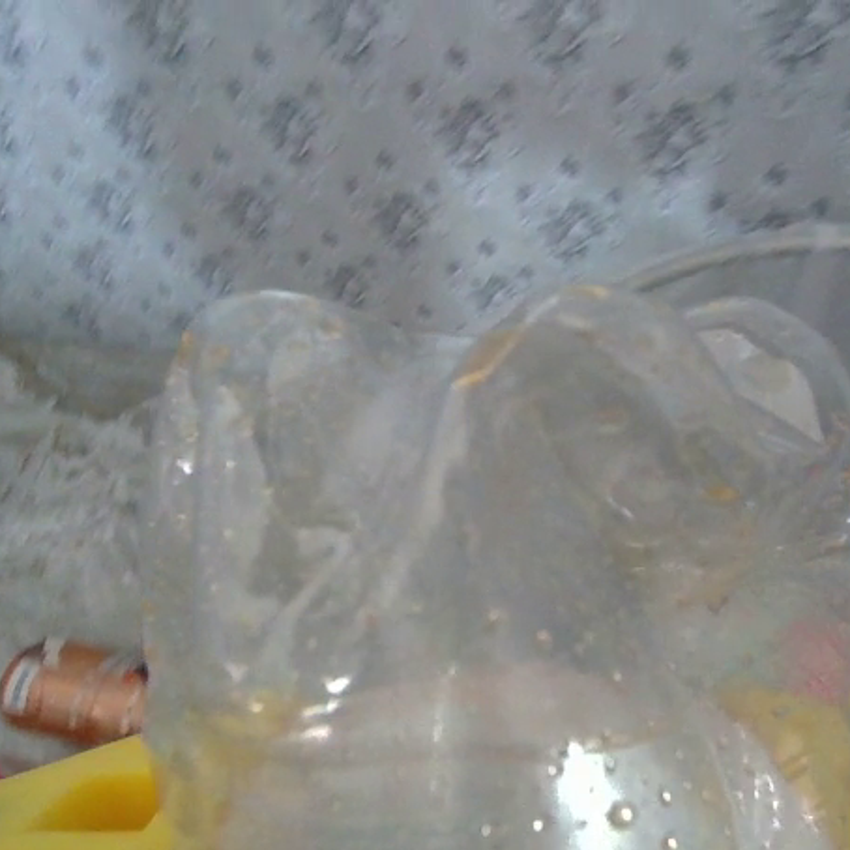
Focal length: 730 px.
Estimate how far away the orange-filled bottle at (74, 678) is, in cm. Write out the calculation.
Real size ≈ 5.5 cm
Edges: (63, 736), (82, 644)
Size in pixels = √((82 − 63)² + (736 − 644)²) = 94 px
Depth = focal length × real size / size in pixels = 730 × 5.5 / 94 = 42.7 cm
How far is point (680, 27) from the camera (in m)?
0.35
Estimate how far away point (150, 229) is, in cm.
55.3
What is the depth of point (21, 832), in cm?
6.0
